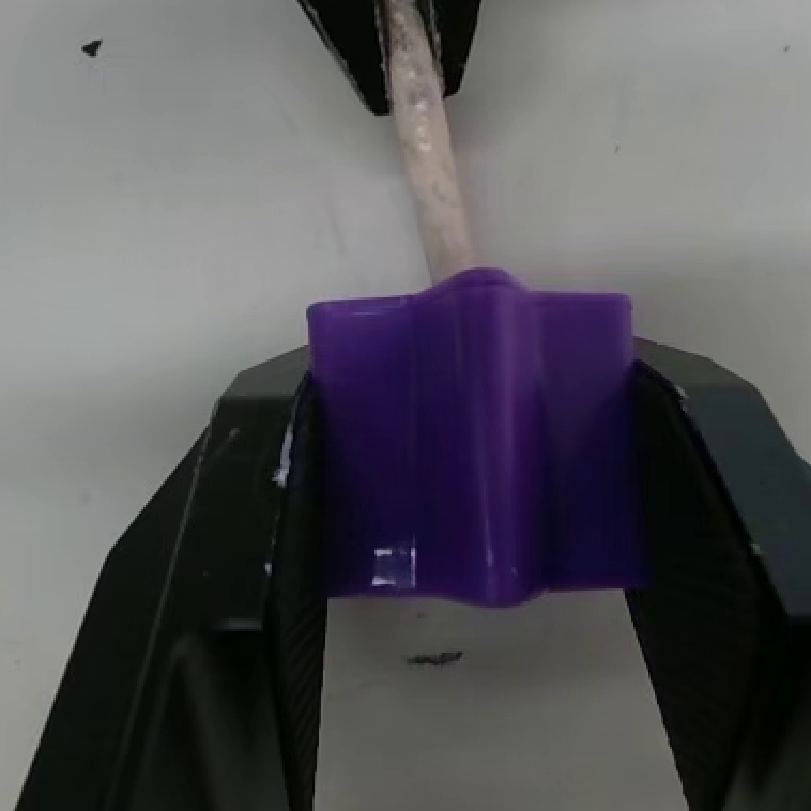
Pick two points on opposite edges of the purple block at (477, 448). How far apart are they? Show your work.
True size ≈ 3.0 cm
Opposite edges: (469, 271), (486, 606)
Size in pixels = sqrt((486 - 469)^2 + (606 - 271)^2) = 335 px
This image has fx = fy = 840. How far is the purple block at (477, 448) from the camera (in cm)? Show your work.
Depth = focal length * true size / size in pixels = 840 * 3.0 / 335 = 7.5 cm
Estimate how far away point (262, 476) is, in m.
0.067
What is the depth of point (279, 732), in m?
0.062
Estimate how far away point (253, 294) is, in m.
0.102
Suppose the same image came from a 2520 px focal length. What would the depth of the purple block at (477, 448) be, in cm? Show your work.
Depth = focal length * true size / size in pixels = 2520 * 3.0 / 335 = 22.6 cm
